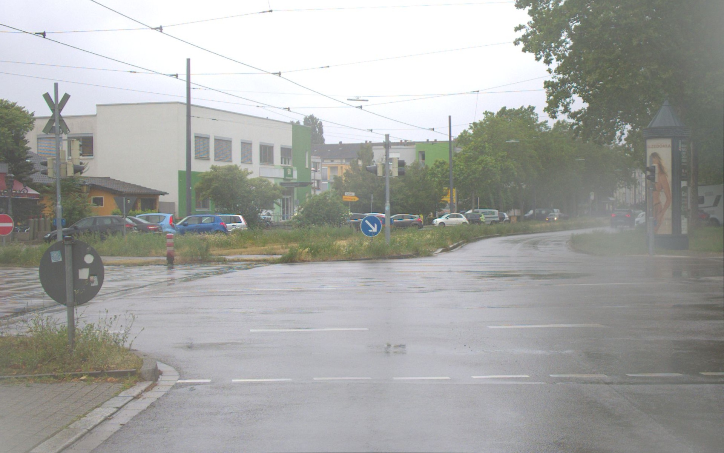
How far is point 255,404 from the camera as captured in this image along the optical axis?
32.1ft

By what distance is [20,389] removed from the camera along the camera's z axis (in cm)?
1046

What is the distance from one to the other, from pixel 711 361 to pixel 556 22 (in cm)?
4169

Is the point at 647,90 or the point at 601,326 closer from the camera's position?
the point at 601,326

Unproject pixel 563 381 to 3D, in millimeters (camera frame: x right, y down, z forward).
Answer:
(1776, 1376, 11250)

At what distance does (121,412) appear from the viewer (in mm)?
9410

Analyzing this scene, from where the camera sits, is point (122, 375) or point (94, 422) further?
point (122, 375)

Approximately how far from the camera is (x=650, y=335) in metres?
15.0

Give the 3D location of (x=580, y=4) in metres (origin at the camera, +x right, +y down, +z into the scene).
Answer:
(8.89, -8.66, 51.94)

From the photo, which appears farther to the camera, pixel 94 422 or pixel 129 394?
pixel 129 394

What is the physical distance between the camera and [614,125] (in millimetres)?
60665

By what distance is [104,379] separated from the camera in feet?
35.1

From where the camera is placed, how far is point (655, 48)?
49.4 metres

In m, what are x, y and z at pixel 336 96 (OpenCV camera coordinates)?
(-0.65, -3.47, 35.99)

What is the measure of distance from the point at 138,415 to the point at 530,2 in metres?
47.3

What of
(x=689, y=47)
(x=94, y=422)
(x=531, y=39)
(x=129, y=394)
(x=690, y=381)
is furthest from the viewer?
(x=531, y=39)

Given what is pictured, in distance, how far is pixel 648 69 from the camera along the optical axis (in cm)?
4910

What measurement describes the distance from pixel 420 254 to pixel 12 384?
86.2 ft

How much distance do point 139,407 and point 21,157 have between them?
62.0 m

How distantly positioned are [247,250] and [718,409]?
34.3 meters

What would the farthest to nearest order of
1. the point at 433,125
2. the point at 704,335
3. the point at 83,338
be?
the point at 433,125
the point at 704,335
the point at 83,338

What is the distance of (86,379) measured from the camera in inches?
423

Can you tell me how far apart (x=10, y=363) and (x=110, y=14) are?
3.55 meters
